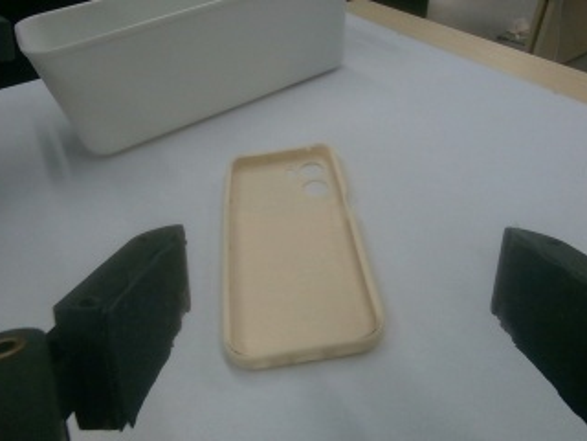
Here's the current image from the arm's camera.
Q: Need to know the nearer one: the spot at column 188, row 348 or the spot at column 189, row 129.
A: The spot at column 188, row 348 is nearer.
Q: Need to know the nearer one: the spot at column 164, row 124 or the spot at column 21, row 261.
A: The spot at column 21, row 261 is nearer.
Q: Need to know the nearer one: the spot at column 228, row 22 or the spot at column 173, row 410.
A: The spot at column 173, row 410 is nearer.
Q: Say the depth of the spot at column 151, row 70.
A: Around 31.5 centimeters.
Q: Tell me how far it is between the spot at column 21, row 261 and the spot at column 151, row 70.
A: Best guess: 16.7 centimeters.
